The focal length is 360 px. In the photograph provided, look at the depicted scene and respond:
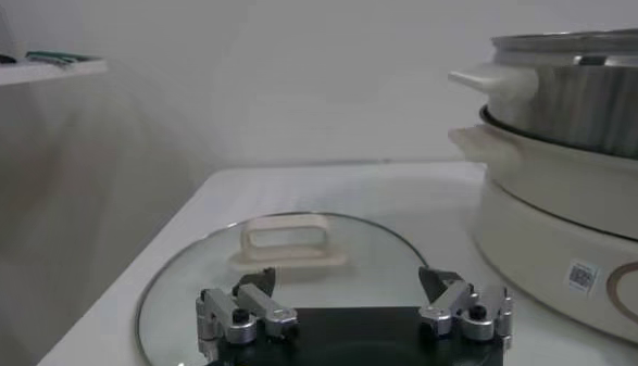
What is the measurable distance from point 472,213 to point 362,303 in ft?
0.77

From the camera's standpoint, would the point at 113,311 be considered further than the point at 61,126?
No

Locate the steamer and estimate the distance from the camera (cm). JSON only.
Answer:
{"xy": [587, 86], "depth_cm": 22.6}

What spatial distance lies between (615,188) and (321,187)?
0.41 metres

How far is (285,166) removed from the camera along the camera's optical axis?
0.69 meters

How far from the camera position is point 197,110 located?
2.159ft

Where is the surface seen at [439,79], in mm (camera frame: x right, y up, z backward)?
(209, 178, -613)

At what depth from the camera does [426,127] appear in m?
0.65

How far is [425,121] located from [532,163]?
0.38 m

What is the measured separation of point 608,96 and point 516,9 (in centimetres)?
43.2

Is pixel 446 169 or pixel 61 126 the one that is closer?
pixel 446 169

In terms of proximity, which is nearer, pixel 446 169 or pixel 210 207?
pixel 210 207

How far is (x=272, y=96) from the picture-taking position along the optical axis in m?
0.64

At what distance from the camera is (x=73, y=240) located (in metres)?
0.79

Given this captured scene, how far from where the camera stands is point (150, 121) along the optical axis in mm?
672

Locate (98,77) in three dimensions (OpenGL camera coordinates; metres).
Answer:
(-0.392, 0.187, -0.644)

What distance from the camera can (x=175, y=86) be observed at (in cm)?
64.3

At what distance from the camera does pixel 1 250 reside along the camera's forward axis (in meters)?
0.81
